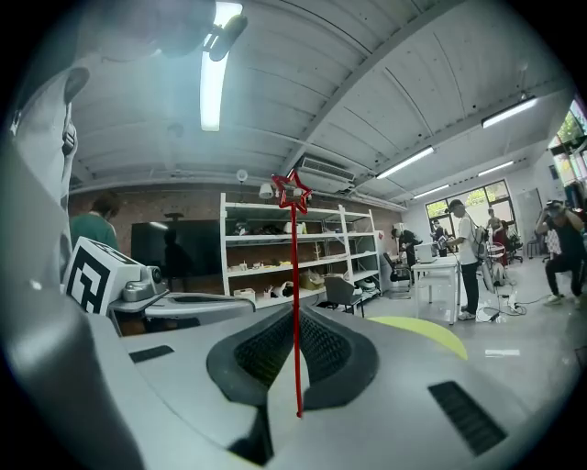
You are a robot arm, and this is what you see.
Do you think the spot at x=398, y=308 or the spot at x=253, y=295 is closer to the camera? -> the spot at x=253, y=295
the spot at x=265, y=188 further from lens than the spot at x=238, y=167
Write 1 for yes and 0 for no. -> 0
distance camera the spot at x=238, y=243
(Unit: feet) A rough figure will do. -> 7 ft
